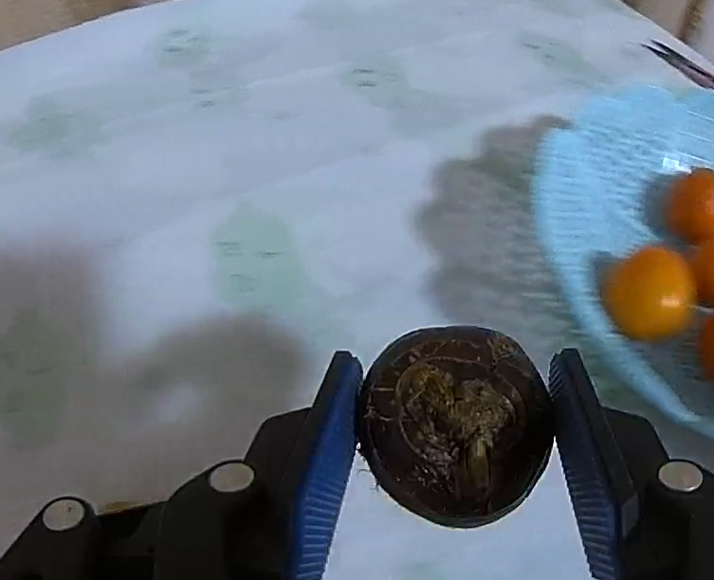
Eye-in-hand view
the surface at x=669, y=567 vs the surface at x=494, y=463 farther	the surface at x=494, y=463
depth reading for the surface at x=293, y=450	88 mm
the surface at x=344, y=448 distance from lens	105 mm
